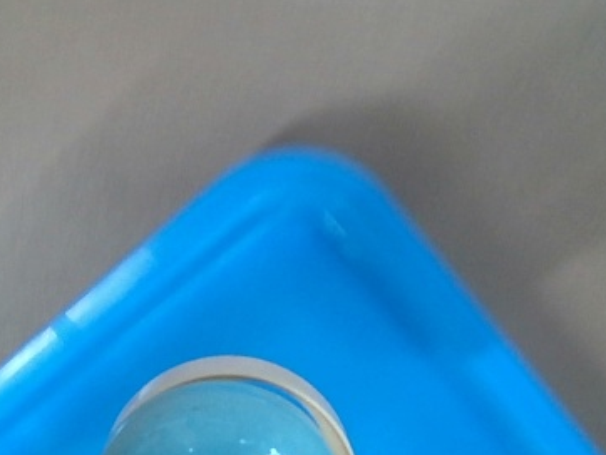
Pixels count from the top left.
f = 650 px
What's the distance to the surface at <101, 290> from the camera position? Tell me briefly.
I'd estimate 207 millimeters.
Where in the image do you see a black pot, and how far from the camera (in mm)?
I don't see the black pot anywhere in the frame.
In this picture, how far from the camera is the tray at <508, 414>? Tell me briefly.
Estimated at 212 millimeters.
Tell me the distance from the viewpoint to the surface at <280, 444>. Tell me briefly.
The surface at <280, 444> sits about 125 millimeters away.
